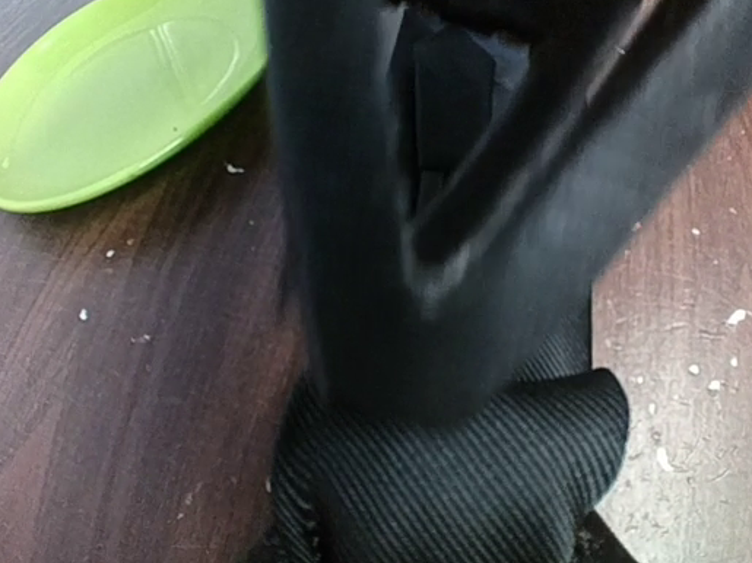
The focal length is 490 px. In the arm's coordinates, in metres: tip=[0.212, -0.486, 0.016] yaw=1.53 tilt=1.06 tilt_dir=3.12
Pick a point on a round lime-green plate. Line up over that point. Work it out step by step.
Round lime-green plate: pixel (126, 79)
Where the gripper would land: (438, 486)
Error right in the image ≈ -0.136 m
Error up in the image ≈ 0.145 m
Image right, in the arm's axes = (cos(yaw), sin(yaw)) = (cos(1.53), sin(1.53)) = (0.041, 0.999)
Image up, in the arm's axes = (-sin(yaw), cos(yaw)) = (-0.999, 0.041)
Move = error right * image right + error up * image up = -0.136 * (0.041, 0.999) + 0.145 * (-0.999, 0.041) = (-0.150, -0.130) m
Goal = tip + move = (0.212, -0.486) + (-0.150, -0.130) = (0.062, -0.616) m
Length of the move = sqrt((-0.150)^2 + (-0.130)^2) = 0.198 m
Lined up before moving (within 0.02 m)? 0.198 >= 0.02, so no
